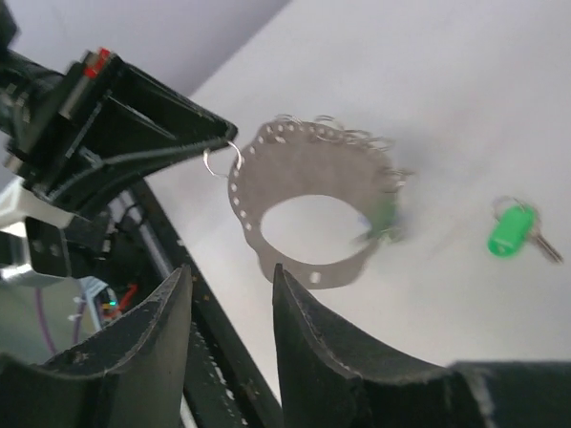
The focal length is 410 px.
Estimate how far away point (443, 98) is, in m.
0.442
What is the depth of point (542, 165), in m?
0.354
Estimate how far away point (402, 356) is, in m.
0.075
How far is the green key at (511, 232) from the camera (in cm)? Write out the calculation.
Physical size ≈ 4.8 cm
Opposite edges: (500, 256), (524, 205)
Size in the image = √((524 − 500)² + (256 − 205)²) = 56 px
Distance from the camera = focal length × physical size ÷ size in the image = 410 × 4.8 ÷ 56 = 35.1 cm
